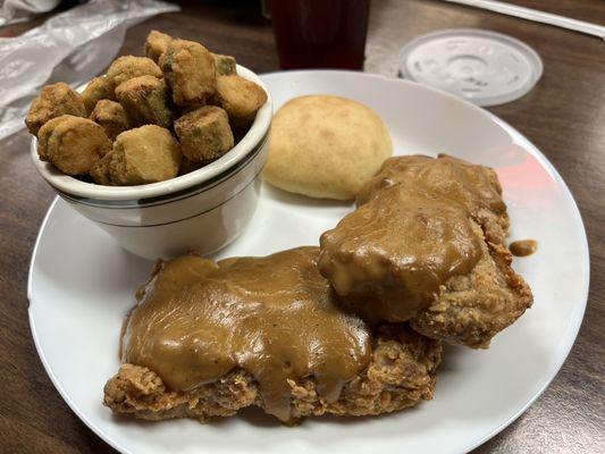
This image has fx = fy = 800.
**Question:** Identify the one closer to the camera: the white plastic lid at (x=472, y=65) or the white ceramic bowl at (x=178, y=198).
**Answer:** Looks like the white ceramic bowl.

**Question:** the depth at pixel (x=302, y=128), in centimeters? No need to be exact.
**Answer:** Roughly 41 cm.

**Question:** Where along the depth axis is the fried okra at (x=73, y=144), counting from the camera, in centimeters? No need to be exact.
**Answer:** 32 cm or so.

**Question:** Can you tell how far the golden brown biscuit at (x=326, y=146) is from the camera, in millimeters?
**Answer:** The depth is 405 mm.

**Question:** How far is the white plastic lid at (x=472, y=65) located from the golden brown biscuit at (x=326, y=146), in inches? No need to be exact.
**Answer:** Around 7 in, point to point.

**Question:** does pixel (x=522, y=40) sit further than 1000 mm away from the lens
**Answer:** No

